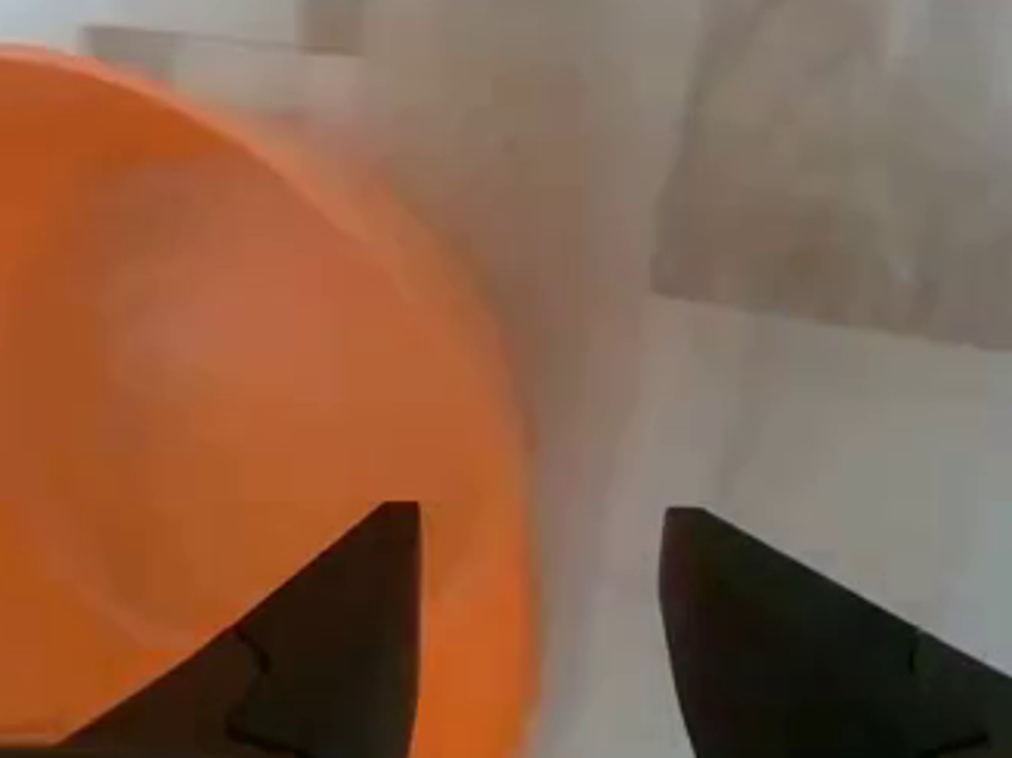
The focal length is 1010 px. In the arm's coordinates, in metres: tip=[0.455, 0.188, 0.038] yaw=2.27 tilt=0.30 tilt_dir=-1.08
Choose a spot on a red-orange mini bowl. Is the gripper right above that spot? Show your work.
Red-orange mini bowl: at (44, 397)
Where the gripper would land: (604, 428)
Offset right in the picture ~ -0.094 m
Offset up in the picture ~ -0.005 m (measured parallel to the ground, though from here the point appears above the landing spot)
Picture right, in the arm's axes = (cos(yaw), sin(yaw)) = (cos(2.27), sin(2.27)) = (-0.644, 0.765)
Picture up, in the arm's axes = (-sin(yaw), cos(yaw)) = (-0.765, -0.644)
Move = offset right * picture right + offset up * picture up = -0.094 * (-0.644, 0.765) + (-0.005) * (-0.765, -0.644) = (0.064, -0.069) m
Goal = tip + move = (0.455, 0.188) + (0.064, -0.069) = (0.519, 0.119) m
Distance to move = sqrt(0.064**2 + (-0.069)**2) = 0.094 m
Lined up (within 0.02 m)? 0.094 >= 0.02, so no
